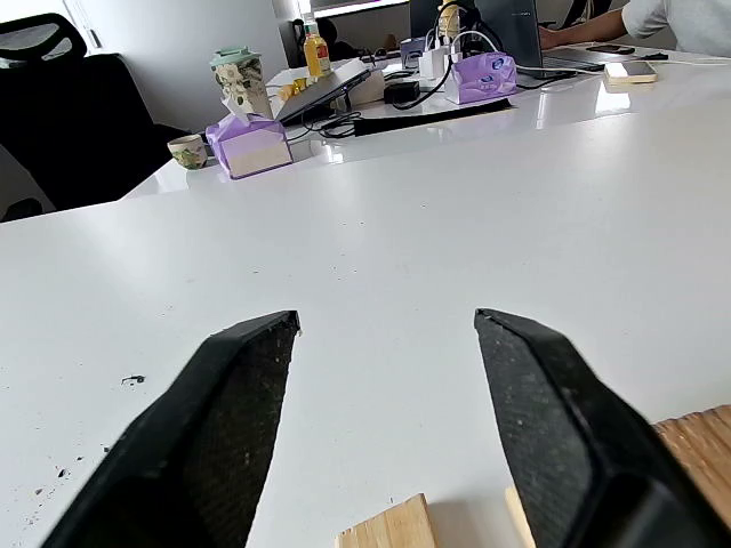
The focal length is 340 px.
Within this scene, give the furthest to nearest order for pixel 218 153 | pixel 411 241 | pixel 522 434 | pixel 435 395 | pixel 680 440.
pixel 218 153, pixel 411 241, pixel 435 395, pixel 680 440, pixel 522 434

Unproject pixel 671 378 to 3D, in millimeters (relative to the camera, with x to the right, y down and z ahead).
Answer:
(156, 43, 181)

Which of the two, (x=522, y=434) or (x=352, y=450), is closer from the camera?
(x=522, y=434)

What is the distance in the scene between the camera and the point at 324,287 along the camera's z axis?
29.4 centimetres

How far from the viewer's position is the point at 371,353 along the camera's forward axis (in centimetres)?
22.3

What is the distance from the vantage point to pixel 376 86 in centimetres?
80.9

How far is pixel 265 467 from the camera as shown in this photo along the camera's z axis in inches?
3.12

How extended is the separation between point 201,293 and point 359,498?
0.24 meters

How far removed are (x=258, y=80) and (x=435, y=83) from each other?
0.42 meters

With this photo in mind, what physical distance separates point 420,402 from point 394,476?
42mm

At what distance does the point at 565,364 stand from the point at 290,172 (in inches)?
22.70

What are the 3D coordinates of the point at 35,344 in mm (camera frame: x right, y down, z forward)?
(-279, 40, 283)

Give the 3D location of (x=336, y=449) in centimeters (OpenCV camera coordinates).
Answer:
(-1.9, 7.7, 17.4)

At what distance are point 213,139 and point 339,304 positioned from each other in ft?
1.47

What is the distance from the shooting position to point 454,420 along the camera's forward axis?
17.9cm

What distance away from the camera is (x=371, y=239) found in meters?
0.35

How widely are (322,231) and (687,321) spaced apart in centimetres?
31.4

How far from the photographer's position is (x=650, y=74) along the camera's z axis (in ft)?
2.15

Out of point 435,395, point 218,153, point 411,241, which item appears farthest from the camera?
point 218,153

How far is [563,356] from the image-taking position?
0.07 m

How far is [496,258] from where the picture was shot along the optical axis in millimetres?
291

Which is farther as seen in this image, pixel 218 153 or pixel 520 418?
pixel 218 153
